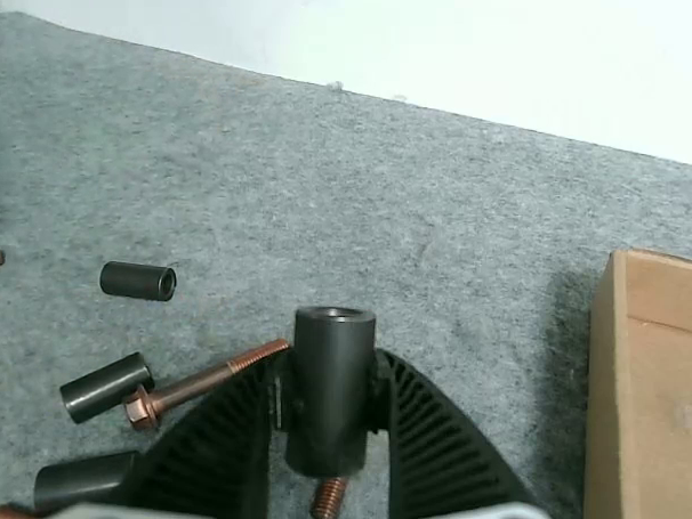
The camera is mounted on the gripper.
what depth is the point at x=267, y=149 at
I need it in m. Answer: It's about 0.384 meters away.
Can you tell how far the point at x=143, y=300 is from the camera? I need it in m. Answer: It's 0.269 meters away.
Where along the depth axis is the black sleeve at x=335, y=345, counting from the camera? I need it in m. Answer: Its depth is about 0.119 meters.
Give me the depth of the point at x=49, y=153. I need it in m. Answer: The camera is 0.373 meters from the point at x=49, y=153.
Work out how far the point at x=585, y=224 is from the camera's viewpoint. I need it in m. Answer: I'd say 0.322 meters.
Which lies at the greater depth: the point at x=283, y=302 or the point at x=47, y=142? Answer: Looks like the point at x=47, y=142.
How far into the scene is the point at x=11, y=38, counting from the camera? I need it in m. Answer: I'd say 0.531 meters.
